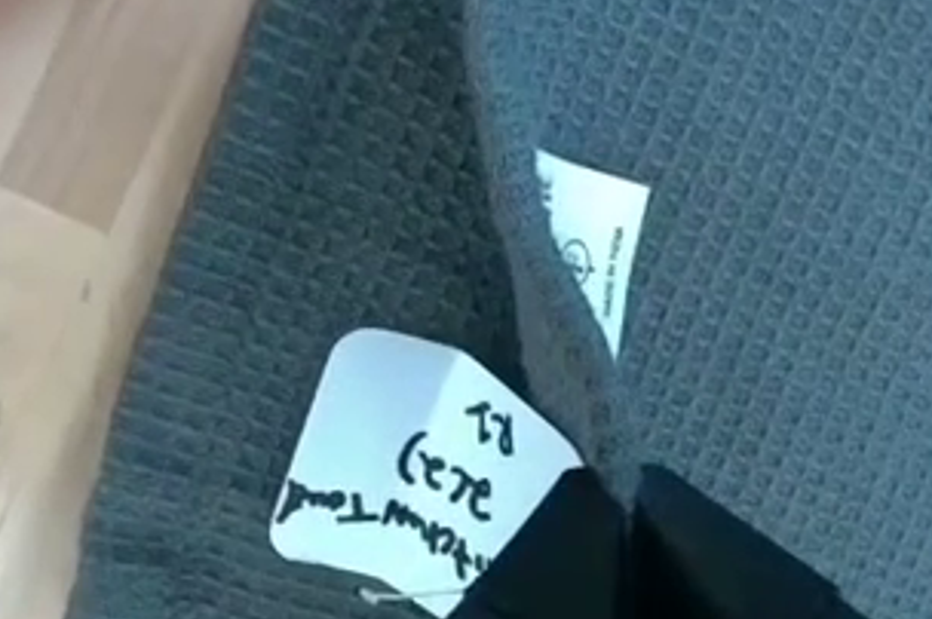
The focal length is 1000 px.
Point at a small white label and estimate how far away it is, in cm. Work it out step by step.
Pixel: (430, 461)
Edges: (387, 583), (471, 362)
Size in pixels = sqrt((471 - 387)**2 + (583 - 362)**2) = 236 px
True size ~ 3.3 cm
Depth = focal length * true size / size in pixels = 1000 * 3.3 / 236 = 14.0 cm
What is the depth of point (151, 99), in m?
0.123
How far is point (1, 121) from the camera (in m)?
0.120
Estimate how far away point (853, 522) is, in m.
0.158
